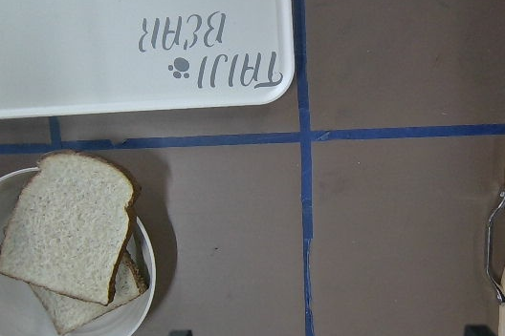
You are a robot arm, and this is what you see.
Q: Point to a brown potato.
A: I can't find the brown potato in this picture.
